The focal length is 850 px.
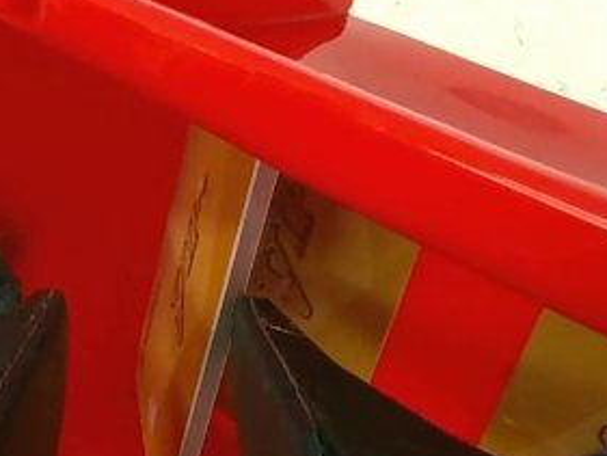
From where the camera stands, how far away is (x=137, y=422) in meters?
0.19

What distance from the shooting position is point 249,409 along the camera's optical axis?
0.397 ft

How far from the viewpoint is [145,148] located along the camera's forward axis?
0.16 meters

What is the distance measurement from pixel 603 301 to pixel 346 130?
0.101ft

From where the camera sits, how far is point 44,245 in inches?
6.16

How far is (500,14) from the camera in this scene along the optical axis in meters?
0.32

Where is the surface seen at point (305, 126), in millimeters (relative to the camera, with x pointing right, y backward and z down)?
(0, -97, -11)

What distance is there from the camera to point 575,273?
0.09 meters

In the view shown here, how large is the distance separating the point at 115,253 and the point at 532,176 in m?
0.10

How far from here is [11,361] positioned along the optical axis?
4.12 inches

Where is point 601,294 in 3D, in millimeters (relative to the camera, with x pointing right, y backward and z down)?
(28, -88, 6)

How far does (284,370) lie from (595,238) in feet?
0.13

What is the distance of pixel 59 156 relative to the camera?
0.488 ft

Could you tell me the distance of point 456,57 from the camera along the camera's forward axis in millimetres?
319

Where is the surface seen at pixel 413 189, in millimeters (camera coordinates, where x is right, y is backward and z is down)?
(11, -93, -4)

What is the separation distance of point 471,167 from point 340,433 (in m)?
0.03

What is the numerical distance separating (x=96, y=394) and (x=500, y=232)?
0.12 meters
